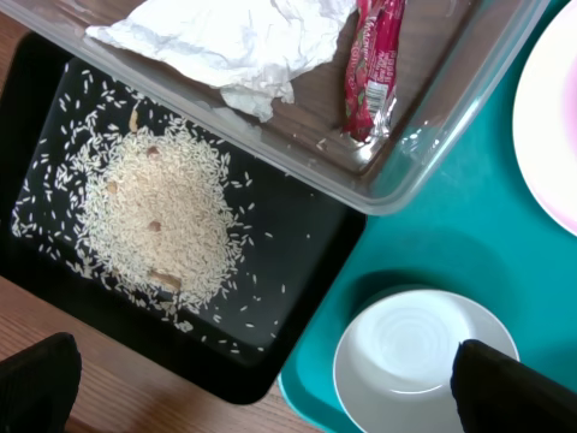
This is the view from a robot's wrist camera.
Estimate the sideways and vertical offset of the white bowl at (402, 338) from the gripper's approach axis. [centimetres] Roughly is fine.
Move 10 centimetres right and 15 centimetres down.
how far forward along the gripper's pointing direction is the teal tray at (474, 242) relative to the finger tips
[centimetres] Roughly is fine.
18 centimetres forward.
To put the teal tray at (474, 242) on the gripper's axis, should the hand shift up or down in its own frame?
It's down.
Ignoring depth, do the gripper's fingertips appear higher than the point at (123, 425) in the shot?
Yes.
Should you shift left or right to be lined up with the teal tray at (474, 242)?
Right, as far as I can tell.
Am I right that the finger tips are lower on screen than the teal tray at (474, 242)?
Yes.
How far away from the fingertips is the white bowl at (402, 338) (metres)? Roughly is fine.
Roughly 0.24 metres.
